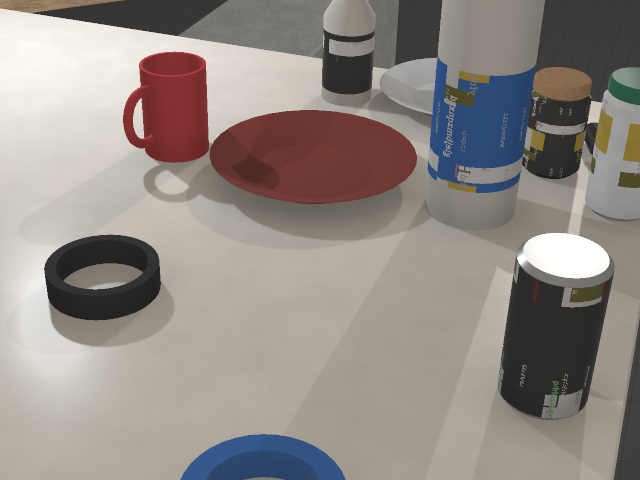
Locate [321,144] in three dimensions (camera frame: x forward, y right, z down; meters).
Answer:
(1.100, 0.002, -0.103)

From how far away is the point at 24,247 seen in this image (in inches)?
36.08

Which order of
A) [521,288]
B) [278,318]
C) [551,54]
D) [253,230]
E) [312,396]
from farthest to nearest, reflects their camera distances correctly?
1. [551,54]
2. [253,230]
3. [278,318]
4. [312,396]
5. [521,288]

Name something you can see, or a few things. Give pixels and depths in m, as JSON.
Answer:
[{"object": "plate", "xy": [313, 156], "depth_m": 1.076}, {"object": "can", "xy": [554, 324], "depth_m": 0.688}]

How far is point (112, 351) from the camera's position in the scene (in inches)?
31.13

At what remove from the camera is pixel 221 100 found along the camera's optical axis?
3.950 ft

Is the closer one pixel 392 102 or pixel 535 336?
pixel 535 336

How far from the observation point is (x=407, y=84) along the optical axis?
4.057ft

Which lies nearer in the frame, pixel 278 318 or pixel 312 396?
pixel 312 396

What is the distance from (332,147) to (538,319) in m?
0.45

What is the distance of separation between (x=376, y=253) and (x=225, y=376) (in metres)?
0.22

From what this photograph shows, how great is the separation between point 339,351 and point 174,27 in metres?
2.93

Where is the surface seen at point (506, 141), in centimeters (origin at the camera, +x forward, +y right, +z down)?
(91.8, 16.8, -8.8)

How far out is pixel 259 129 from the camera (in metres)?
1.10

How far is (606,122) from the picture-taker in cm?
94.4

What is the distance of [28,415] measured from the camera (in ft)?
2.38

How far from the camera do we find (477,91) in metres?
0.89

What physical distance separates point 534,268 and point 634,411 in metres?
1.31
